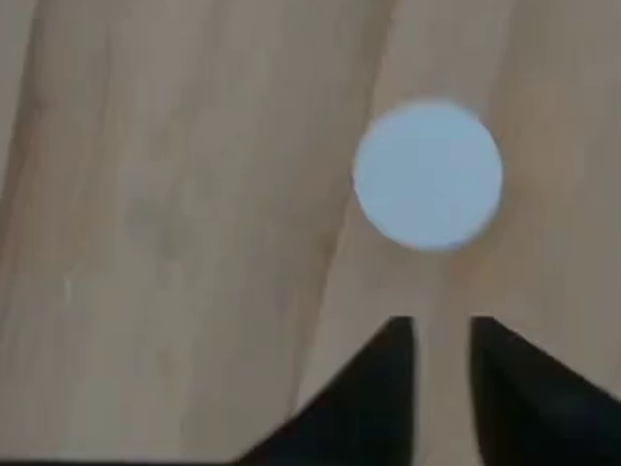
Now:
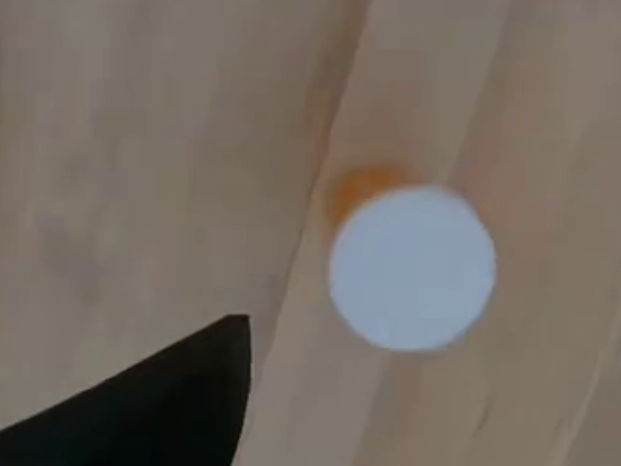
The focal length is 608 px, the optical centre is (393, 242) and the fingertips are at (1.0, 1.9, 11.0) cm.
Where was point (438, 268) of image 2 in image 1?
[452, 168]
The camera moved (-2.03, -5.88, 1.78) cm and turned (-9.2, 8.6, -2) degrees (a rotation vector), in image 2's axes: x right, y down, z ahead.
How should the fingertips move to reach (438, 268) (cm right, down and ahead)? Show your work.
Same point in image 1: (452, 168)
Lens distortion: small
With the camera's turn undone = (452, 168) rotated by (9.2, -8.6, 2) degrees = (365, 67)
Parallax in y = 67 - 268 = -201 px
Pixels from centre = 67 - 242 = -175 px
Depth = (focal length * move down - pixels from centre * move ahead) / parallax = (608 * (-5.88) - (-175) * 1.78) / (-201) = (-3575.04 - (-311.5)) / (-201) = -3263.54 / (-201) = 16.2 cm
Right of the camera = (x - centre x) * depth / focal length = (438 - 393) * 16.2 / 608 = 1.2 cm
Down from the camera = (y - centre y) * depth / focal length = (268 - 242) * 16.2 / 608 = 0.7 cm
Offset = (right, down, depth) - fingertips = (1.2, 0.7, 16.2) - (1.0, 1.9, 11.0) = (0.2, -1.2, 5.2) cm
Would closing now pinch that exact spot? no
